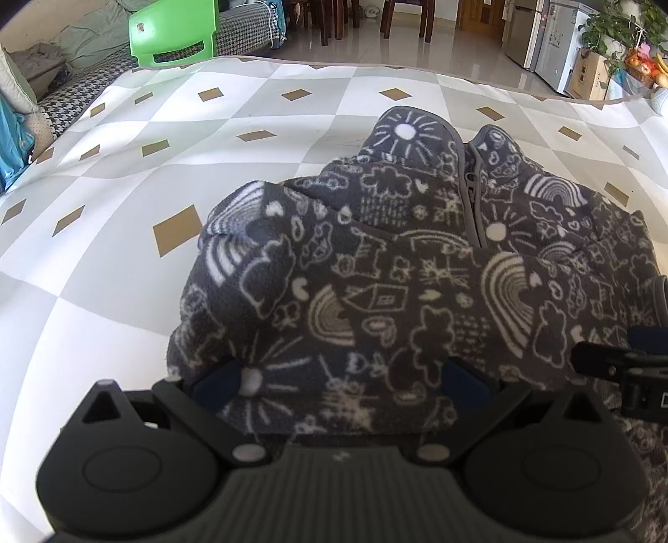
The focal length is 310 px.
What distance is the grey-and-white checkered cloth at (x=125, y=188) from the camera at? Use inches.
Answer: 10.5
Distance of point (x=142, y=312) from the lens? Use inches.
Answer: 7.3
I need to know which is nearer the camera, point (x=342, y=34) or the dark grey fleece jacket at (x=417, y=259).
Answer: dark grey fleece jacket at (x=417, y=259)
